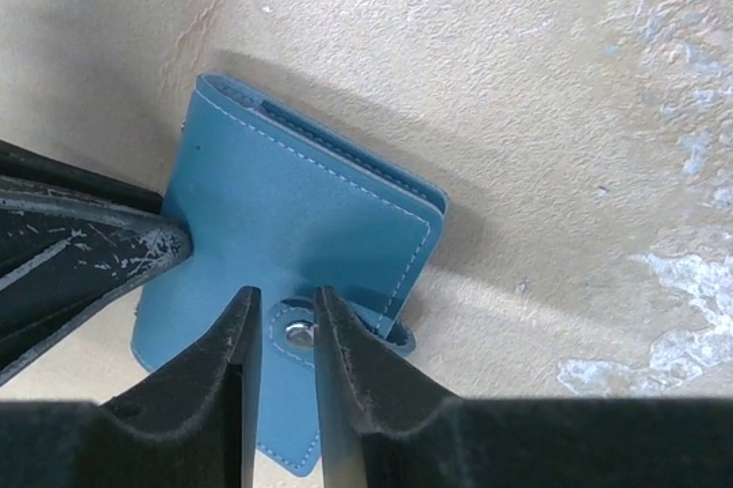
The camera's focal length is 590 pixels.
the blue card holder at pixel x=311, y=216 depth along approach from the fingertips: 2 cm
